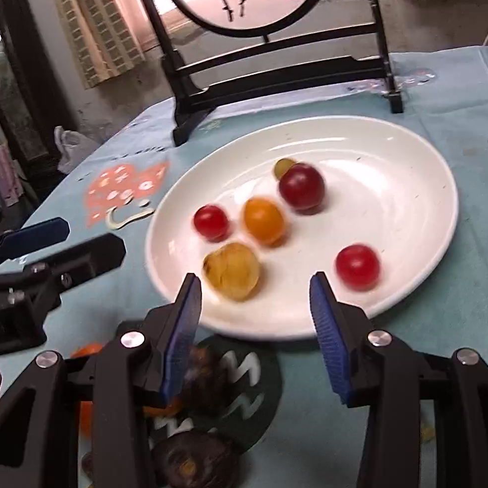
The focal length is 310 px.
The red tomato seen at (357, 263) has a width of 0.03 meters.
